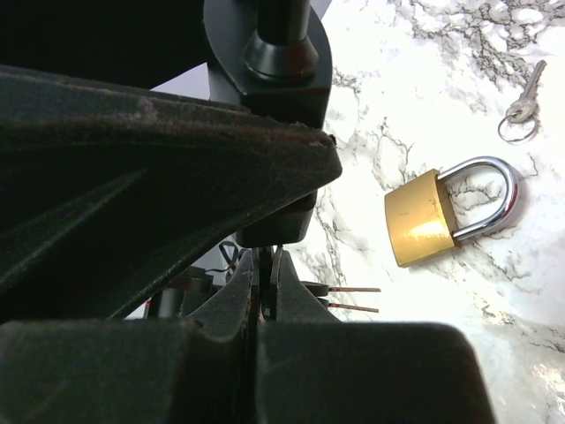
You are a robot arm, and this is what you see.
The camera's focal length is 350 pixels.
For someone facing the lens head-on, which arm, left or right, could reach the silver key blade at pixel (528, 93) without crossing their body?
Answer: left
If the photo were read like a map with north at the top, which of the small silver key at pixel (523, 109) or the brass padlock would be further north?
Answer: the small silver key
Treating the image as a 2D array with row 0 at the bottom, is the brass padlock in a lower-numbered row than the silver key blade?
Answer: yes
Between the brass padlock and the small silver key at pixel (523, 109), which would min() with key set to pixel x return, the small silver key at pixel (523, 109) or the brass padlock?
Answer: the brass padlock
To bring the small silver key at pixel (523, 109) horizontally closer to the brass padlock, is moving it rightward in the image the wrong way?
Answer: yes
